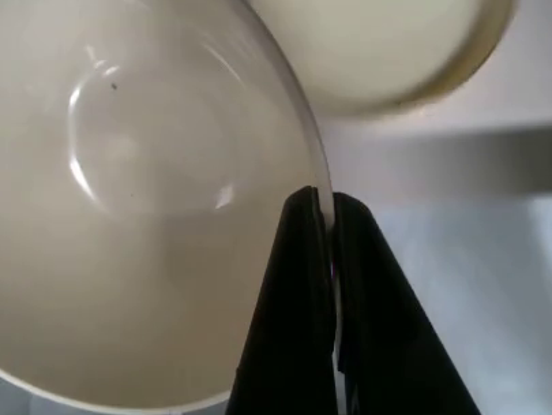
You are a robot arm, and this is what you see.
depth check: the surface at (x=477, y=96) vs the surface at (x=458, y=288), which is farther Answer: the surface at (x=458, y=288)
How far from the camera would you say the surface at (x=346, y=32) is? Answer: around 29.8cm
What is the Euclidean distance between the surface at (x=458, y=288) and the surface at (x=477, y=96)? Answer: around 44.2cm
